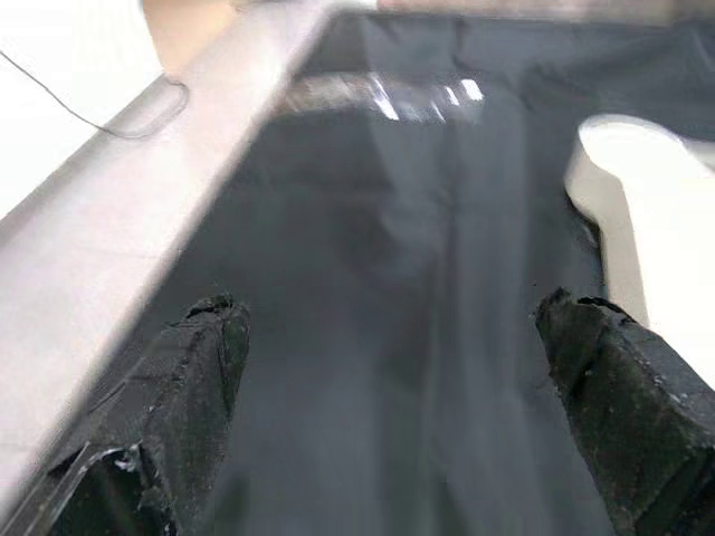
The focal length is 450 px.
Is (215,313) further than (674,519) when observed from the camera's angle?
Yes

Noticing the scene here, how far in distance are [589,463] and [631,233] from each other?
0.18 metres

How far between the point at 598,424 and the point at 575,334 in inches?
0.67

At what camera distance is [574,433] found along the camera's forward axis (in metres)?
0.09

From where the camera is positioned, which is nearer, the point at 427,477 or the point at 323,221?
the point at 427,477

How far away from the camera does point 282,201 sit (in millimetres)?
294

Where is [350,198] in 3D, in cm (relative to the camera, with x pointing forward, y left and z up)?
(29.4, 0.4, 4.4)

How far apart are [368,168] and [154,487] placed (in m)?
0.28

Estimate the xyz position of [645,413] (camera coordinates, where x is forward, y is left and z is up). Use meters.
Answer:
(0.068, -0.043, -0.022)

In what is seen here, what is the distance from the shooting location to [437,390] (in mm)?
200

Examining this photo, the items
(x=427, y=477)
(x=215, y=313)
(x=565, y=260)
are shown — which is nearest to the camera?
(x=215, y=313)

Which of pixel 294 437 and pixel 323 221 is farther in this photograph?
pixel 323 221

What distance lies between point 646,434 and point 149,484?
0.233ft

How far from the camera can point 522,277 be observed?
9.63 inches

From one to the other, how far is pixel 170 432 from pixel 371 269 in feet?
0.62

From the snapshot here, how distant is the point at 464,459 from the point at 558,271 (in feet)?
0.40

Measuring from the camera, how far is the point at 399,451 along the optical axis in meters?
0.18

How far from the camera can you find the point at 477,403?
0.20 m

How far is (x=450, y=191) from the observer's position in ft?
0.97

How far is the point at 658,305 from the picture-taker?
0.658ft

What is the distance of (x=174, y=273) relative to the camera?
25.7 centimetres

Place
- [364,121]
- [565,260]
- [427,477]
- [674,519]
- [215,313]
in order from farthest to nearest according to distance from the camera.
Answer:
[364,121] → [565,260] → [427,477] → [215,313] → [674,519]

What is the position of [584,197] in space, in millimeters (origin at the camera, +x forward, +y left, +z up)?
(274, -138, 42)
